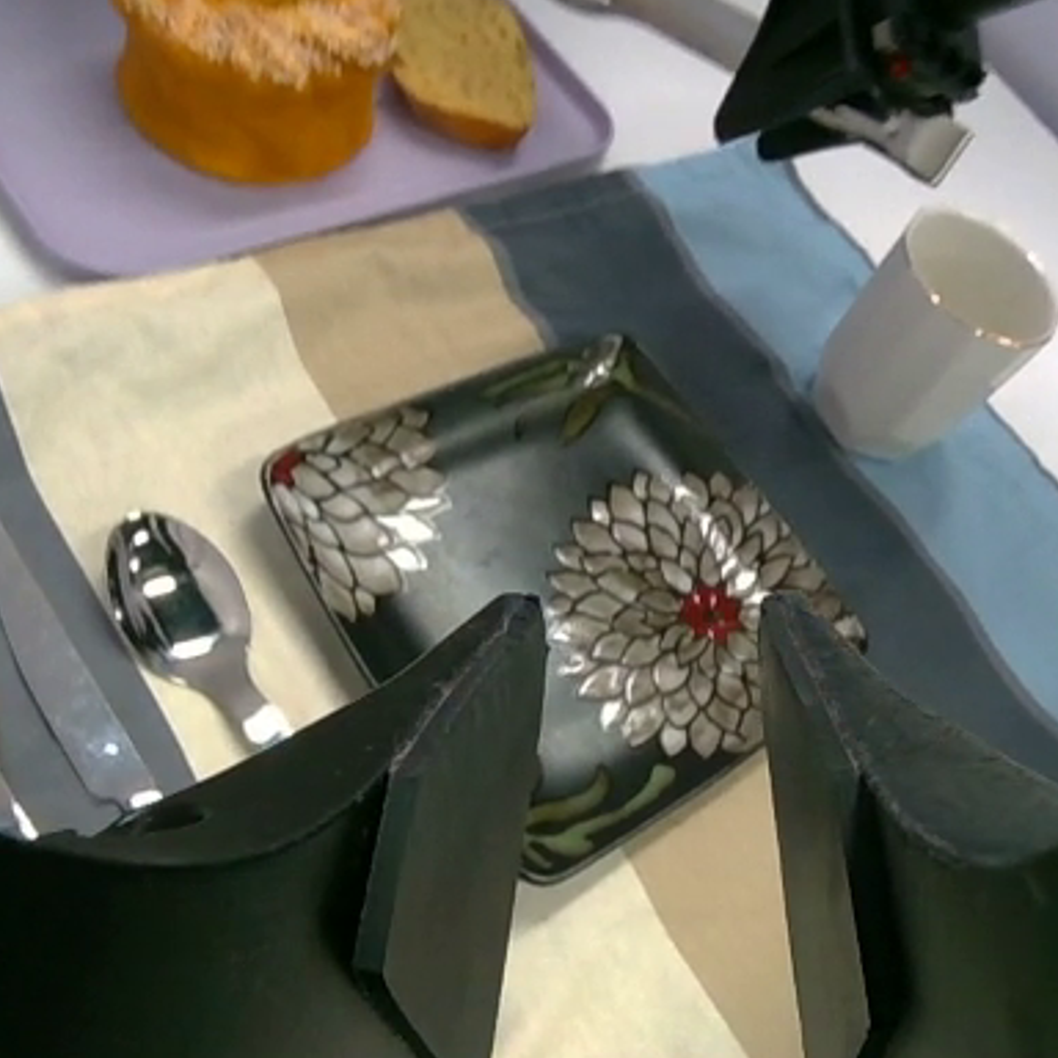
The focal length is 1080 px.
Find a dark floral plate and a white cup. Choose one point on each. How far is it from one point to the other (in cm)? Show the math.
Dark floral plate: pixel (433, 535), depth: about 42.5 cm
White cup: pixel (935, 326), depth: about 47.0 cm
Offset in the image plane: about 22.6 cm
Depth offset = 47.0 - 42.5 = 4.5 cm
Total distance = sqrt(offset in the image plane^2 + depth offset^2) = sqrt(22.6^2 + 4.5^2) = 23.0 cm
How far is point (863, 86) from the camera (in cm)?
41.0
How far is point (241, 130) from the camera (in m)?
0.466
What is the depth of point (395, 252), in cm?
48.9
